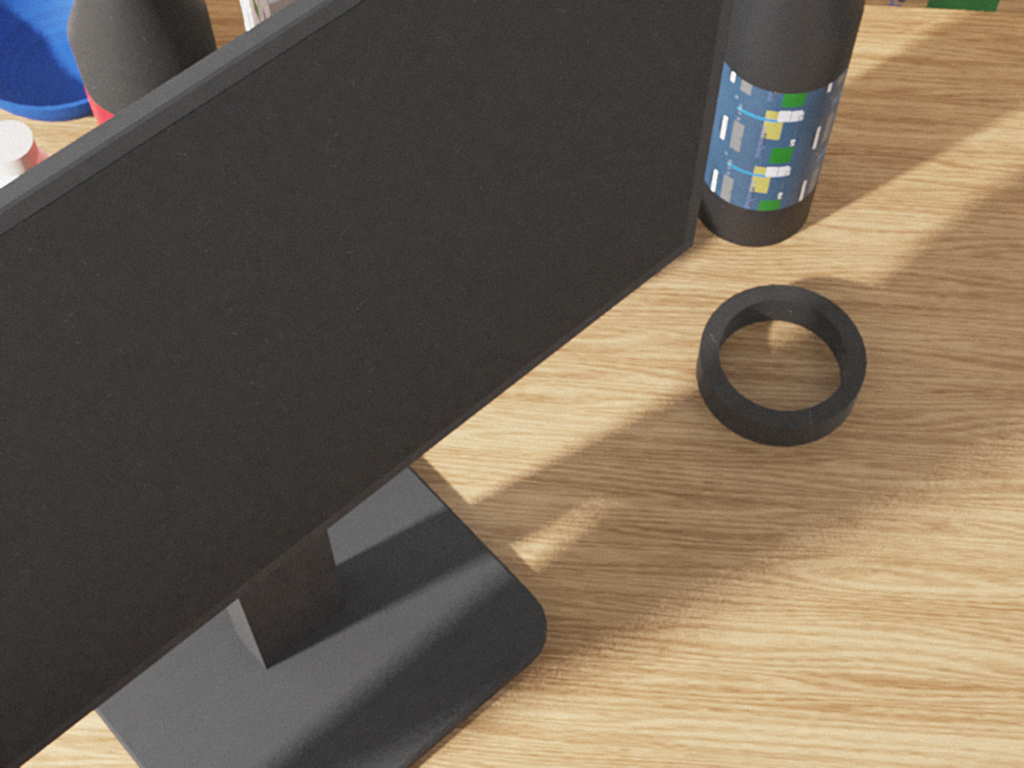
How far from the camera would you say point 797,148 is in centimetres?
94.1

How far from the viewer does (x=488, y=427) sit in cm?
96.4

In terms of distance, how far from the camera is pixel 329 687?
875 mm

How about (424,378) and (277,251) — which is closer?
(277,251)

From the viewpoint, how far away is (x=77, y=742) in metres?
0.870

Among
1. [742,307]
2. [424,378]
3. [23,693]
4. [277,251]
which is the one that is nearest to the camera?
[277,251]

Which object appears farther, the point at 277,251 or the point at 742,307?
the point at 742,307

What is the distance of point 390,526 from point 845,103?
0.427 meters

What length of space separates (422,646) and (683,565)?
155mm

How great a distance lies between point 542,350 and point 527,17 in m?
0.253

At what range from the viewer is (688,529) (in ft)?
3.054

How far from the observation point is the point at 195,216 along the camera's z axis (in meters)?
0.533

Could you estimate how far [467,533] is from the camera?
3.015 ft

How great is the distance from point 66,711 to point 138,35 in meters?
0.348

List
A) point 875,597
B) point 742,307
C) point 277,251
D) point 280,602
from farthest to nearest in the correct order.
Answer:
1. point 742,307
2. point 875,597
3. point 280,602
4. point 277,251

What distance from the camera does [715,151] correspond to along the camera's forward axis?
3.181 feet

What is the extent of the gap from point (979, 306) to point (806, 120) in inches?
7.10

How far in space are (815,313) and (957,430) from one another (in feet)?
0.355

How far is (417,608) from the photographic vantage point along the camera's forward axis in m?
0.897

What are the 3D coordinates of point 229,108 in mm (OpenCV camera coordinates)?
(-88, -86, 507)

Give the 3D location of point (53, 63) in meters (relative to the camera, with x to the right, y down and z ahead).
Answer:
(-0.309, -0.216, 1.095)

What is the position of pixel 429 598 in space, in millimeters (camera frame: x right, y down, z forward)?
(-46, 119, 900)

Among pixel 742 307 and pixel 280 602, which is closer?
pixel 280 602
